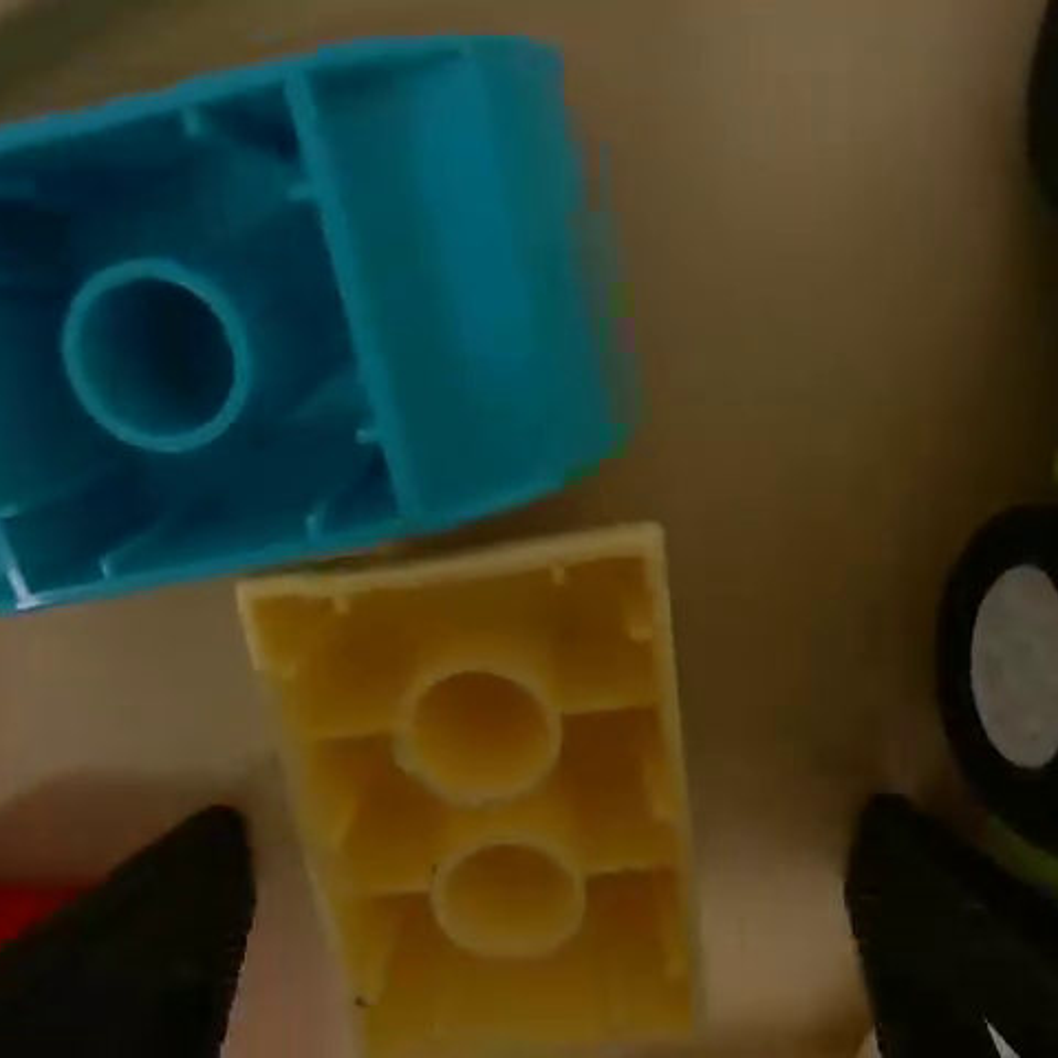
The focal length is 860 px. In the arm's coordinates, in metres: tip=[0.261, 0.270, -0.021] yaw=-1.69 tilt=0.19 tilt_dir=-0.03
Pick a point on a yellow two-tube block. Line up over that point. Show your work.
Yellow two-tube block: at (486, 805)
Spot straight below the gripper: (552, 849)
Gap right in the picture ≈ -0.005 m
Gap up in the picture ≈ 0.018 m
Picture right, in the arm's axes = (cos(yaw), sin(yaw)) = (cos(-1.69), sin(-1.69)) = (-0.119, -0.993)
Picture up, in the arm's axes = (-sin(yaw), cos(yaw)) = (0.993, -0.119)
Move = gap right × picture right + gap up × picture up = -0.005 × (-0.119, -0.993) + 0.018 × (0.993, -0.119) = (0.018, 0.003) m
New position = tip + move = (0.261, 0.270) + (0.018, 0.003) = (0.279, 0.273) m
Distance to move = √(0.018² + 0.003²) = 0.018 m
Lined up before moving (within 0.02 m)? 0.018 < 0.02, so yes
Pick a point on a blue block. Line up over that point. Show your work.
Blue block: at (461, 285)
Spot straight below the gripper: (552, 849)
Gap right in the picture ≈ -0.005 m
Gap up in the picture ≈ 0.060 m
Picture right, in the arm's axes = (cos(yaw), sin(yaw)) = (cos(-1.69), sin(-1.69)) = (-0.119, -0.993)
Picture up, in the arm's axes = (-sin(yaw), cos(yaw)) = (0.993, -0.119)
Move = gap right × picture right + gap up × picture up = -0.005 × (-0.119, -0.993) + 0.060 × (0.993, -0.119) = (0.060, -0.002) m
New position = tip + move = (0.261, 0.270) + (0.060, -0.002) = (0.321, 0.268) m
Distance to move = √(0.060² + (-0.002)²) = 0.060 m
Lined up before moving (within 0.02 m)? 0.060 ≥ 0.02, so no
